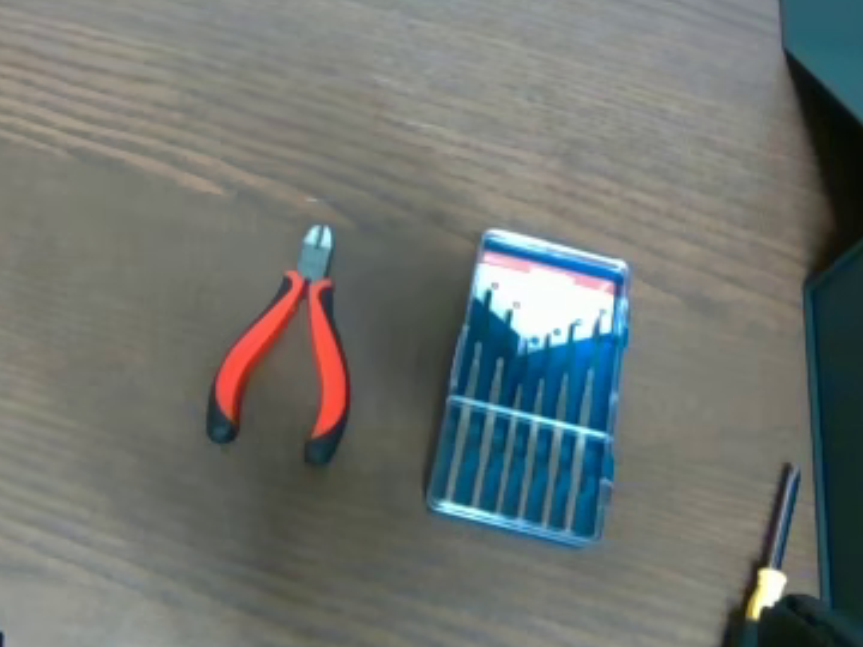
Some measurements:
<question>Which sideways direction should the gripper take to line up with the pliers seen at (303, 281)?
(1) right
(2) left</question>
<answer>2</answer>
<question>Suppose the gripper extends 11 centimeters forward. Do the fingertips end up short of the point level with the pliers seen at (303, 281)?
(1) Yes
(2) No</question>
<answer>1</answer>
